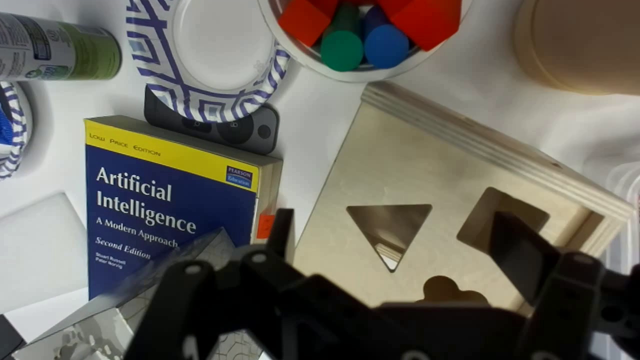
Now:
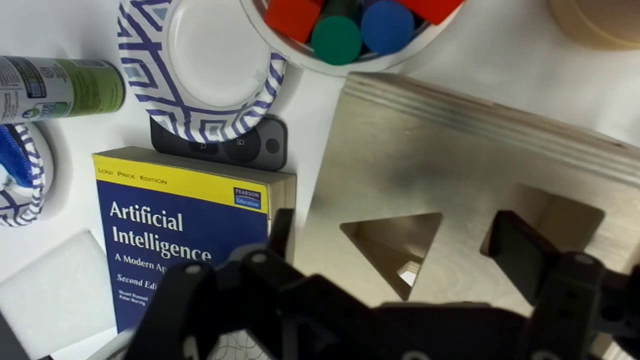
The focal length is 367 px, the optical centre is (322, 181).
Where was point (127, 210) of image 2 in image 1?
[115, 176]
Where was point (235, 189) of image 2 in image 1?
[228, 167]
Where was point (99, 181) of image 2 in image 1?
[88, 146]
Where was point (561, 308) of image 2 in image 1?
on the gripper
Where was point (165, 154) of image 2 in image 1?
[157, 127]
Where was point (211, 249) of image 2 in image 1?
[197, 220]
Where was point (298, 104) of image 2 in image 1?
[293, 97]
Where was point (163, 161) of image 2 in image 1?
[158, 134]
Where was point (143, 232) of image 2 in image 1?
[129, 199]
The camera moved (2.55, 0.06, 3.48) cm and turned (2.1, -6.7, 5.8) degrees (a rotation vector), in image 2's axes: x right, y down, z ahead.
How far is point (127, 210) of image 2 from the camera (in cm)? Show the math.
In image 1: (115, 176)
Lens distortion: small
Without the rotation = (115, 176) rotated by (-2.1, 6.7, -5.8) degrees = (169, 207)
Disparity in x = 169 - 127 = 42 px
Pixels from centre = 169 - 322 = -153 px
Depth = (focal length * move right - pixels from centre * move ahead) / disparity = (367 * 2.55 - (-153) * 3.48) / 42 = (935.85 - (-532.44)) / 42 = 1468.29 / 42 = 35.0 cm
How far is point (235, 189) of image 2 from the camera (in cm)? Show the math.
In image 1: (228, 167)
Lens distortion: small
Without the rotation = (228, 167) rotated by (-2.1, 6.7, -5.8) degrees = (272, 188)
Disparity in x = 272 - 235 = 37 px
Pixels from centre = 272 - 322 = -50 px
Depth = (focal length * move right - pixels from centre * move ahead) / disparity = (367 * 2.55 - (-50) * 3.48) / 37 = (935.85 - (-174)) / 37 = 1109.85 / 37 = 30.0 cm
